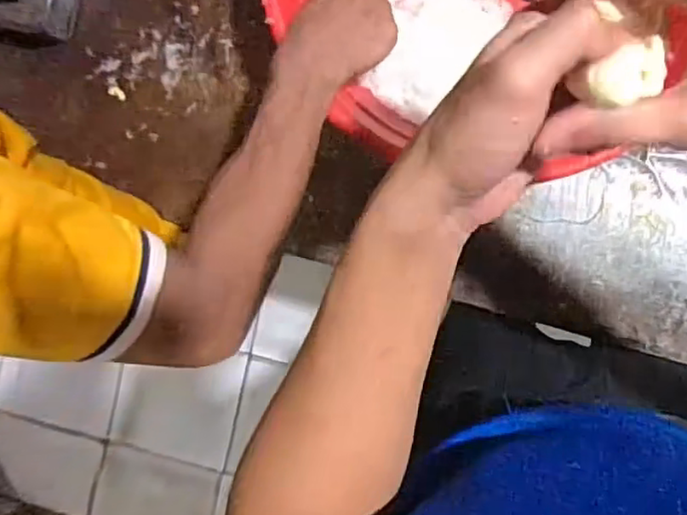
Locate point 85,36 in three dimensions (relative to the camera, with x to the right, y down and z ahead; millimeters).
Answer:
(-296, -263, 788)

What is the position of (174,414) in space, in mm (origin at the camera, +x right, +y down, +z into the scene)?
(-428, 407, 1823)

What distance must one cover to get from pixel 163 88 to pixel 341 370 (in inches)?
21.94

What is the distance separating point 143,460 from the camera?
1.860 meters

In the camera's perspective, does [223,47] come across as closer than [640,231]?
No

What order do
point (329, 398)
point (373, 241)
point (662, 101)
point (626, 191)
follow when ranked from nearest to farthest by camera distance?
point (662, 101) < point (373, 241) < point (329, 398) < point (626, 191)

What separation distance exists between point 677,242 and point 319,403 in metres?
0.508

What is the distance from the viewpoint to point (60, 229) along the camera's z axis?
418 millimetres

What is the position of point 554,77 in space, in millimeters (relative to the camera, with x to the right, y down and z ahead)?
(84, -71, 240)

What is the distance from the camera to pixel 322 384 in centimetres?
33.6

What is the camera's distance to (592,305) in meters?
0.698

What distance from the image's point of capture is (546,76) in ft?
0.784

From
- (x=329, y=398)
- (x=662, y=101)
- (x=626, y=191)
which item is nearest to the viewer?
(x=662, y=101)

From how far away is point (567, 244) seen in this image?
68.7 cm

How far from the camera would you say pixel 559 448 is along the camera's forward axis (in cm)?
40.2

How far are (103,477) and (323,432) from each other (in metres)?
1.671

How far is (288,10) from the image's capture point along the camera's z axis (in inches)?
23.29

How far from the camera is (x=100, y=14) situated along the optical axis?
783 mm

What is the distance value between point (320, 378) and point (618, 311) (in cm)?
47.8

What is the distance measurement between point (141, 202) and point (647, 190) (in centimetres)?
57.3

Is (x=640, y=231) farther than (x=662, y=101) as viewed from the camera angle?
Yes

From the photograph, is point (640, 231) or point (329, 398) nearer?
point (329, 398)

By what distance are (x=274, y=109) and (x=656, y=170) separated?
419 mm
